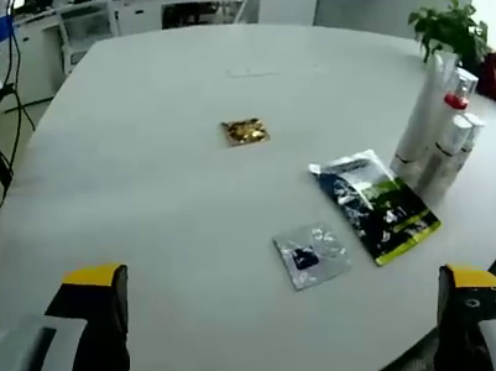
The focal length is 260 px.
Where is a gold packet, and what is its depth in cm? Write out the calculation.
Location: (244, 131)
Endpoints: (225, 135), (264, 128)
Apparent size = √((264 − 225)² + (135 − 128)²) = 40 px
Real size ≈ 6.2 cm
Depth = focal length × real size ÷ apparent size = 260 × 6.2 ÷ 40 = 40.3 cm
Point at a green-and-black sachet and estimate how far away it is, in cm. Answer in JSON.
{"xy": [376, 204], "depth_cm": 30.2}
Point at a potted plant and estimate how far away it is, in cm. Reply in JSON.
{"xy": [450, 29], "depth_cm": 76.8}
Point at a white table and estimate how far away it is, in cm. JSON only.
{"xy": [163, 226], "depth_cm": 24.8}
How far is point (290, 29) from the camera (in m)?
1.080
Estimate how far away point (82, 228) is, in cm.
22.3
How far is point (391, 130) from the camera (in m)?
0.457
